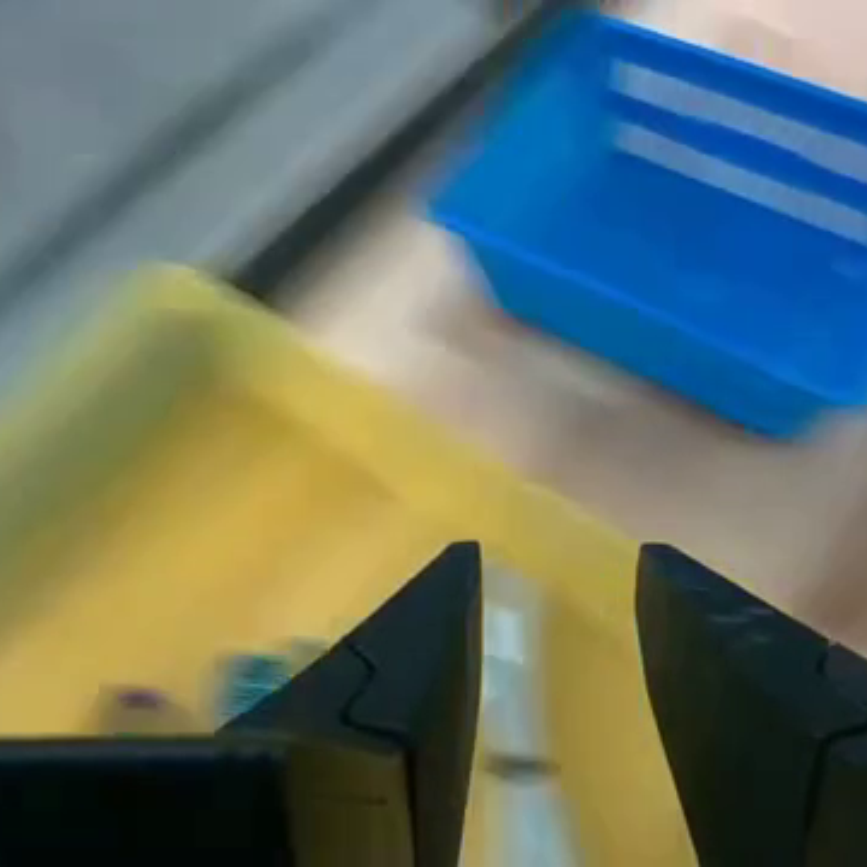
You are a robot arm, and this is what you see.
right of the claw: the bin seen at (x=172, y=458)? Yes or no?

no

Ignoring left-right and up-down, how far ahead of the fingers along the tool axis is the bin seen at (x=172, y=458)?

169 millimetres along the approach axis.

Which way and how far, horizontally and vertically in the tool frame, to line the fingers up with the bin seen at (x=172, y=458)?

The gripper should go 128 millimetres left and 48 millimetres down.

